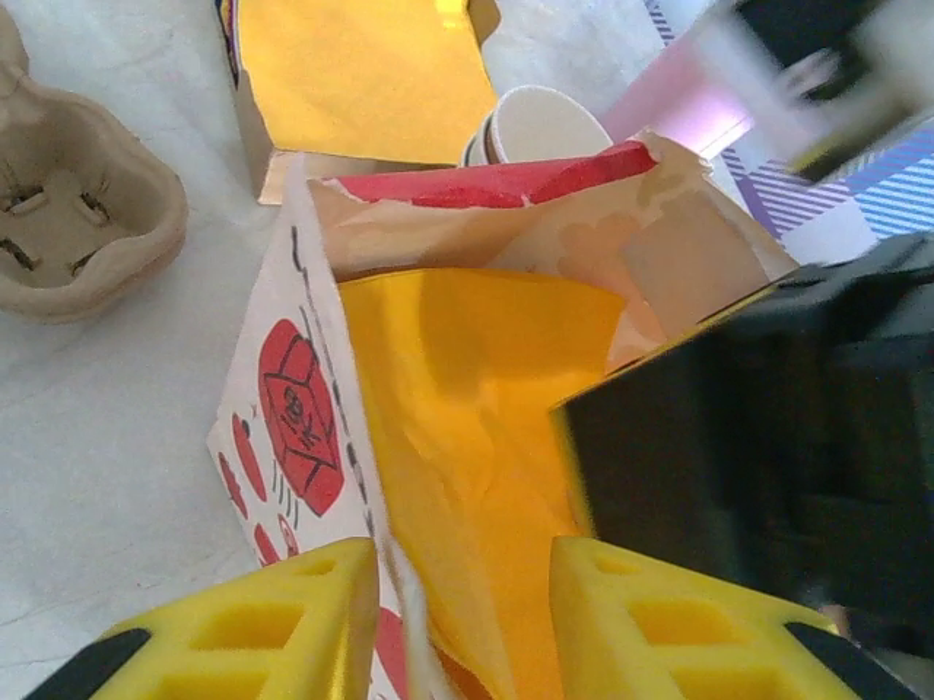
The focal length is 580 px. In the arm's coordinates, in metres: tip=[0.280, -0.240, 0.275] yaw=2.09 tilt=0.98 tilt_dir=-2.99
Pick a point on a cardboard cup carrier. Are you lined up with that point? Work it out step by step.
Cardboard cup carrier: at (73, 203)
Where the gripper would land if it went straight down: (232, 601)
Gap right in the picture ≈ -0.116 m
Gap up in the picture ≈ 0.196 m
Picture right, in the arm's axes = (cos(yaw), sin(yaw)) = (cos(2.09), sin(2.09)) = (-0.496, 0.868)
Picture up, in the arm's axes = (-sin(yaw), cos(yaw)) = (-0.868, -0.496)
Move = gap right × picture right + gap up × picture up = -0.116 × (-0.496, 0.868) + 0.196 × (-0.868, -0.496) = (-0.113, -0.198) m
Target = tip + move = (0.280, -0.240) + (-0.113, -0.198) = (0.167, -0.438) m
Length of the move = √((-0.113)² + (-0.198)²) = 0.228 m
Lined up (within 0.02 m)? 0.228 ≥ 0.02, so no
